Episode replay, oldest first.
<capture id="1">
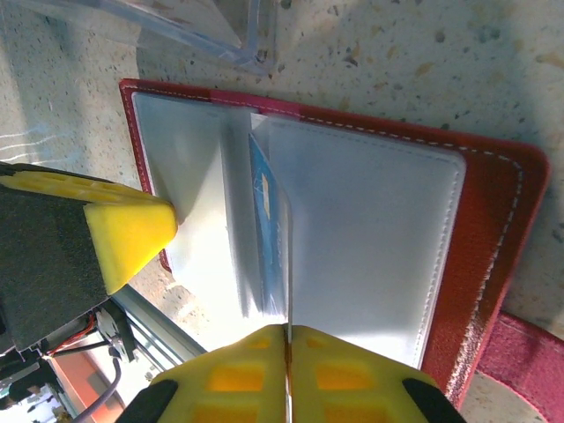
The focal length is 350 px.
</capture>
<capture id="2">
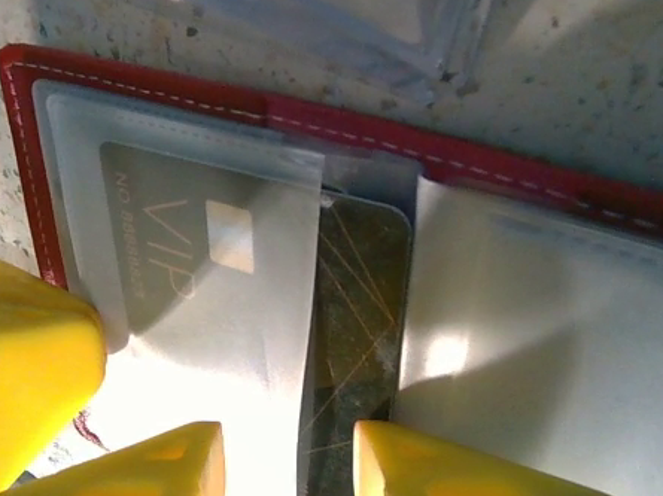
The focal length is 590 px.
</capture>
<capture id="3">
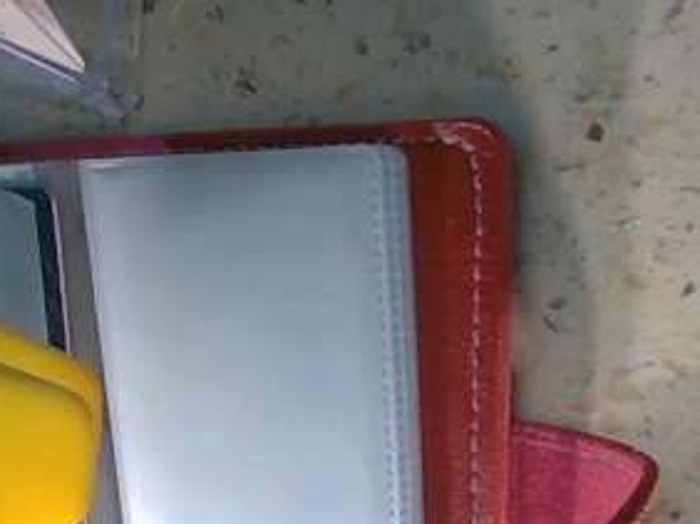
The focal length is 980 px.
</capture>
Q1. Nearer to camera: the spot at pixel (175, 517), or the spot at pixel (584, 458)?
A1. the spot at pixel (584, 458)

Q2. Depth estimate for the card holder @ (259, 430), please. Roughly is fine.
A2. 6 inches

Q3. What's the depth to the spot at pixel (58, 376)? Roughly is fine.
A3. 5 inches

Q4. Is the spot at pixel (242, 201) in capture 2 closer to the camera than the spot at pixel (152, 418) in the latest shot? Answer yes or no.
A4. yes

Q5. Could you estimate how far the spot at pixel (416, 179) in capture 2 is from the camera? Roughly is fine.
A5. 3 inches

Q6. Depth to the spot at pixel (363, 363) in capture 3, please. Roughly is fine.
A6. 5 inches

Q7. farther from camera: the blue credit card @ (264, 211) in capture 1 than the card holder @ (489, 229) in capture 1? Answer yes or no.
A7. yes

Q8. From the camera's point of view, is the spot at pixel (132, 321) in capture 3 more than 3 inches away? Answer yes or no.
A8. yes

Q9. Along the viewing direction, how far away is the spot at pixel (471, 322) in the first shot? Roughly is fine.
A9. 3 inches

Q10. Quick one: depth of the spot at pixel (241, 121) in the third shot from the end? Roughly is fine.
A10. 4 inches

